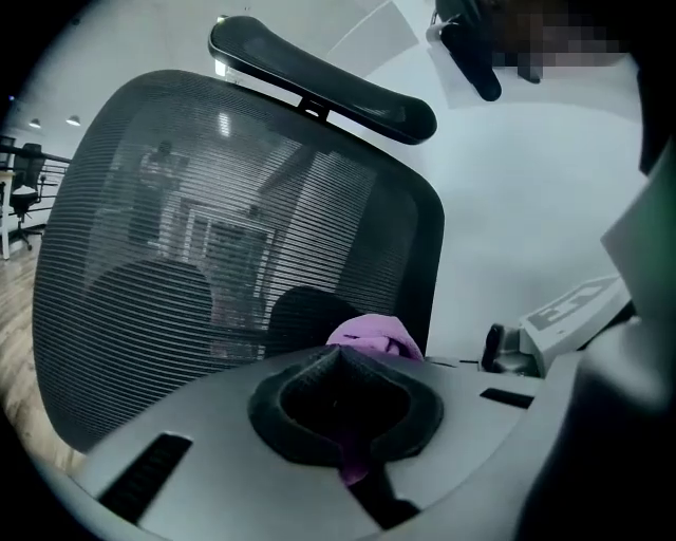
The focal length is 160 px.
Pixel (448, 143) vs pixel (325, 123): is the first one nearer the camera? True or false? false
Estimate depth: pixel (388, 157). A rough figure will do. 10 inches
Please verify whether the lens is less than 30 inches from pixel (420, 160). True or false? true
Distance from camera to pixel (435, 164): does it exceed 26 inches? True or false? false
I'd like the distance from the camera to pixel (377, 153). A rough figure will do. 9 inches
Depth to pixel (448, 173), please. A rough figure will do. 13 inches
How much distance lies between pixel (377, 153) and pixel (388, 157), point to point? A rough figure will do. 1 inch
